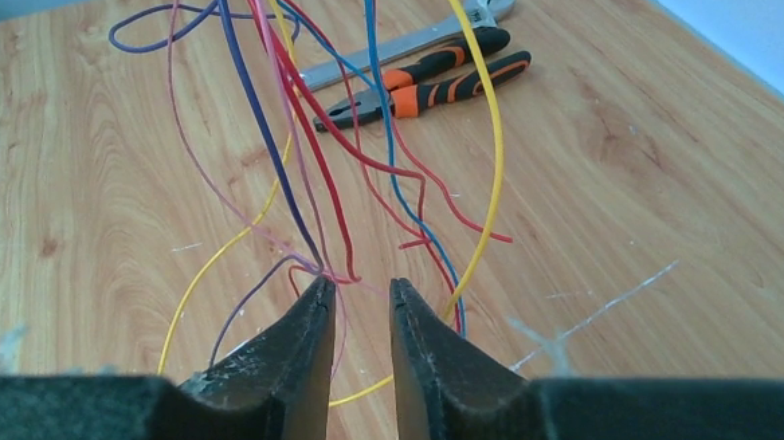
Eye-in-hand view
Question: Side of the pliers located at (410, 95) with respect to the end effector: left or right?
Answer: right

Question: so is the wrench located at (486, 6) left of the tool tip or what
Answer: no

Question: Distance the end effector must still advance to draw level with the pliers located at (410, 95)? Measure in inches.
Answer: about 10.8 inches

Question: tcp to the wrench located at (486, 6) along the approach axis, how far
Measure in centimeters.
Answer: about 40.8 centimeters

